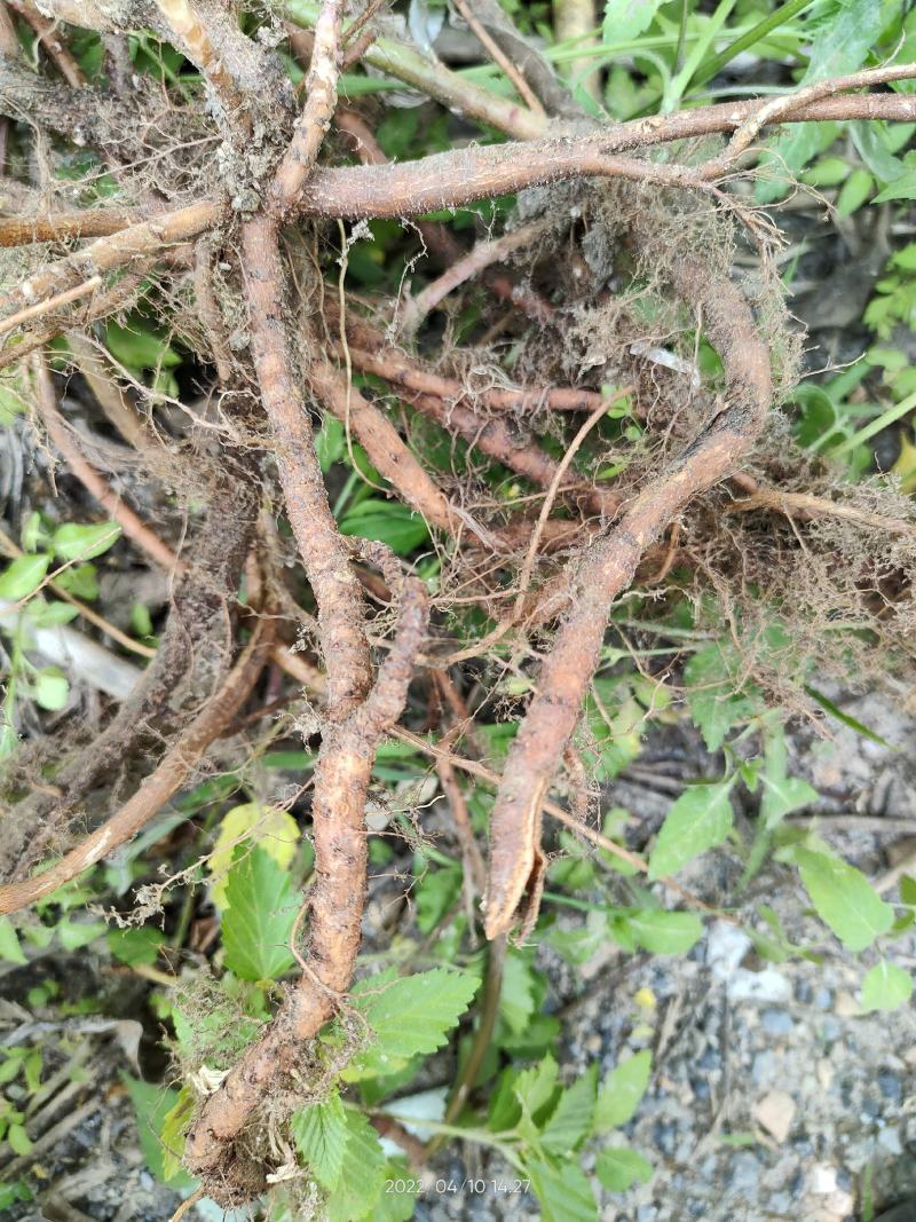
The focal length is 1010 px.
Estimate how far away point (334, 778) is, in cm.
28.9
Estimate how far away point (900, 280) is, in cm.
43.9
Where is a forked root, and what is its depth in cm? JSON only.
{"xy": [612, 582], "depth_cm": 29.5}
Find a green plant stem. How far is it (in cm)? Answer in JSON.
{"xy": [479, 1037], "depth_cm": 42.4}
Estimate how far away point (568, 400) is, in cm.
36.5
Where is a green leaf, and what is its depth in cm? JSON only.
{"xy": [258, 916], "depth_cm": 35.8}
